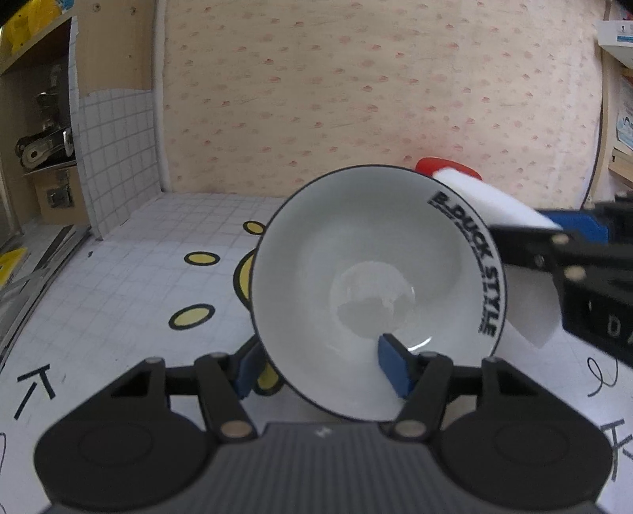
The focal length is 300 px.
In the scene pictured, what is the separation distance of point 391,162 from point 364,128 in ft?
0.174

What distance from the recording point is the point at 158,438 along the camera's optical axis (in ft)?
0.165

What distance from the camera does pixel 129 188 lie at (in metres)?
0.293

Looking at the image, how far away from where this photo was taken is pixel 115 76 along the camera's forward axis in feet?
0.676

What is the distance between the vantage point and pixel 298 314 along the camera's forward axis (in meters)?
0.139

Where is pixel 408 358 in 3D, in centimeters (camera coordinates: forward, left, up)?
(11.2, -3.5, -3.5)

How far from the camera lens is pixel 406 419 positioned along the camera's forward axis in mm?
61

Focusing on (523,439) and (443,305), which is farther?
(443,305)

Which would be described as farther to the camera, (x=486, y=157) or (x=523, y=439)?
(x=486, y=157)

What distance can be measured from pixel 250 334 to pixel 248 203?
213 millimetres

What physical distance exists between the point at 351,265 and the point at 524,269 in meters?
0.091

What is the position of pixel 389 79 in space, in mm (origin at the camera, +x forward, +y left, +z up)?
(268, -74, 214)

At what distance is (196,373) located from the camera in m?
0.086

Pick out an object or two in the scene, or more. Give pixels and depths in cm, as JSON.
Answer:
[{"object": "sponge", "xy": [495, 206], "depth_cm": 12.2}, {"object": "white gridded table cover", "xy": [119, 285], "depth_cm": 20.2}, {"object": "white bowl", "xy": [376, 285], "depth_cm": 16.0}]

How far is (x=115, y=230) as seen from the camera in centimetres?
27.5

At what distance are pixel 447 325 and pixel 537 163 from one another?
1.047ft

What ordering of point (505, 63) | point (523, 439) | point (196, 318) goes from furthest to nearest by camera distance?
point (505, 63), point (196, 318), point (523, 439)

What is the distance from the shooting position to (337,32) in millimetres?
237
